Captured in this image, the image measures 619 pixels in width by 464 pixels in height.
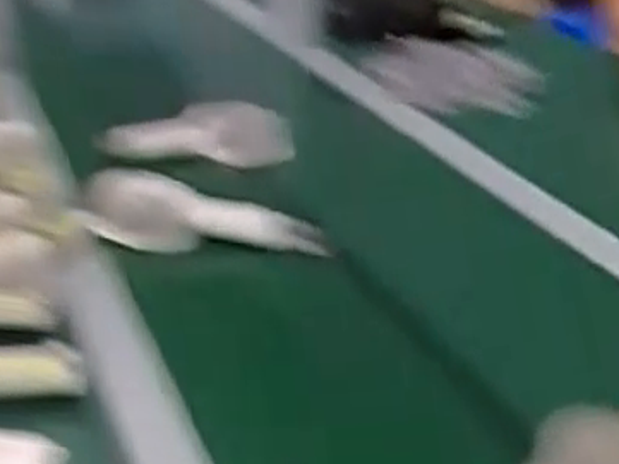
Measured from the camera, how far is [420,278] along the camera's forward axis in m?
1.51

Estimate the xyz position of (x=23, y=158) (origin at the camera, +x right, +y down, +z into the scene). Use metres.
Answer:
(-0.288, -0.075, 1.115)

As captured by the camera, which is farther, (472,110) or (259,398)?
(472,110)

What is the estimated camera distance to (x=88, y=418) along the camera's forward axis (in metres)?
0.75

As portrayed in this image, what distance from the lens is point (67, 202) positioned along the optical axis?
1.04 metres

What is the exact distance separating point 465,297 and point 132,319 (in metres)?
0.69

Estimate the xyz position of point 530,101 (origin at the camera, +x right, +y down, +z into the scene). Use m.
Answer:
(0.276, -0.163, 1.441)

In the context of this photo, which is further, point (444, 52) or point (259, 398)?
point (444, 52)

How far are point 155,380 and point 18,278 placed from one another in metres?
0.15

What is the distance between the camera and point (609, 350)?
1.40m

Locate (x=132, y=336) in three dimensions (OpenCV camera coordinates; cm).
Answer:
(-14.1, 8.3, 88.7)

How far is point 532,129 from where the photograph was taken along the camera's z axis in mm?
1442

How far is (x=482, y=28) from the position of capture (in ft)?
5.75

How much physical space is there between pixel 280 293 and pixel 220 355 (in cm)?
8.0

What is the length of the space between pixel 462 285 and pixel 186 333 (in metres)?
0.55

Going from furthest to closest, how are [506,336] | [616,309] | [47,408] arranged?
1. [506,336]
2. [616,309]
3. [47,408]

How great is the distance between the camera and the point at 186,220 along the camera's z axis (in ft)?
3.44

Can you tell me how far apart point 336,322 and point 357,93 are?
1.984 ft

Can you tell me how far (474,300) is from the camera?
4.925 feet

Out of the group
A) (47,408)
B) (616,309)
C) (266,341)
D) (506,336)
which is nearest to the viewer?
(47,408)

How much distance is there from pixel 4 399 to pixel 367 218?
32.22 inches

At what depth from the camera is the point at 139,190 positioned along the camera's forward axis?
105.0cm

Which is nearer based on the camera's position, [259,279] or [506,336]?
[259,279]
